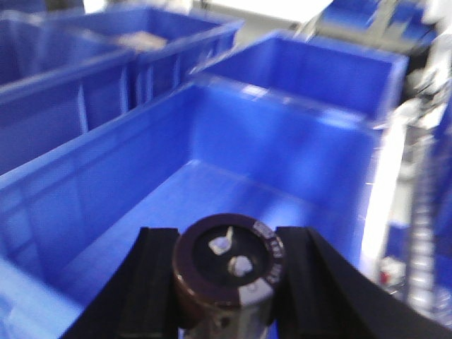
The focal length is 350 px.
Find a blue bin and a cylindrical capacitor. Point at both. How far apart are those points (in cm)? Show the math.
Blue bin: pixel (332, 73), depth ≈ 89.9 cm
Cylindrical capacitor: pixel (228, 258), depth ≈ 9.4 cm
Offset across the image ≈ 36.3 cm
Depth offset = 89.9 - 9.4 = 80.5 cm
Distance = √(offset across the image² + depth offset²) = √(36.3² + 80.5²) = 88.3 cm
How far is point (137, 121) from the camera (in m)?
0.461
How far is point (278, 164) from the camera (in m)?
0.561
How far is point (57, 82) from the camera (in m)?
0.484
